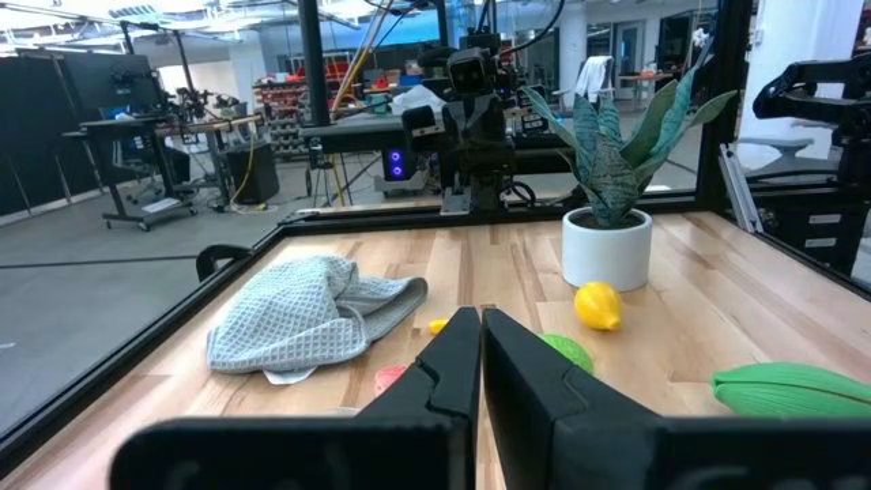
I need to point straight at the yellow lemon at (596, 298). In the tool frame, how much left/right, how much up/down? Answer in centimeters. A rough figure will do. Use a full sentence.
The in-plane displacement from the gripper axis to the yellow lemon at (596, 298) amounts to 14 centimeters right and 13 centimeters down.
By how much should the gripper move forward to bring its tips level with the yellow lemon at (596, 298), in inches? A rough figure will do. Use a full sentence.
The yellow lemon at (596, 298) lies ahead of the gripper tips, along the gripper axis, by 11 inches.
